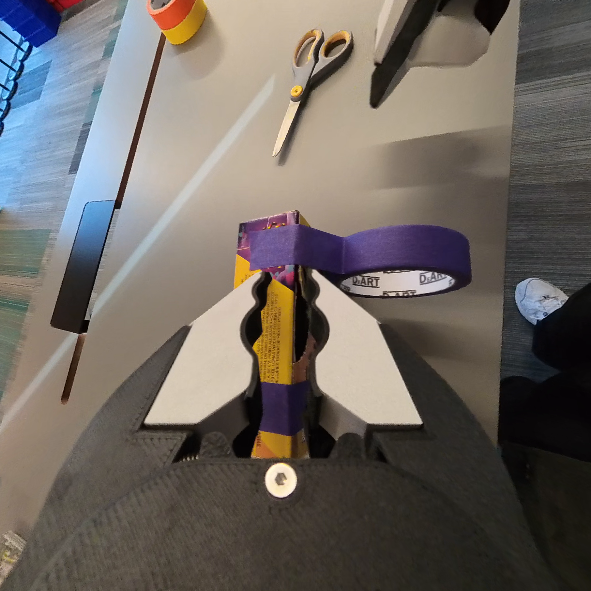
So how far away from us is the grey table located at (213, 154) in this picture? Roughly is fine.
around 17 in

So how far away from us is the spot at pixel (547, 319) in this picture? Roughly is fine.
around 25 in

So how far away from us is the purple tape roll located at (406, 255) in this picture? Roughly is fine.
around 6 in

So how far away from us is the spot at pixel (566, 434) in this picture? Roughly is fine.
around 10 in

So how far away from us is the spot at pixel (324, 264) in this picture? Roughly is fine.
around 6 in

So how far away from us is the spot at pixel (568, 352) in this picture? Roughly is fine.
around 19 in

